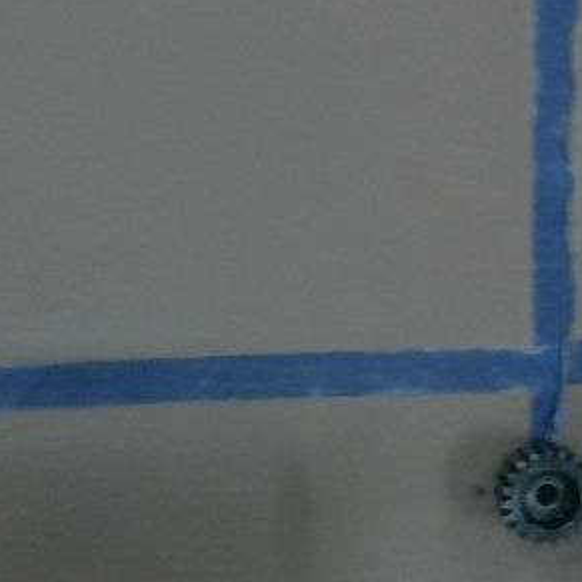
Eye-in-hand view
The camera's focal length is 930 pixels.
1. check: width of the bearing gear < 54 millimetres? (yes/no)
yes
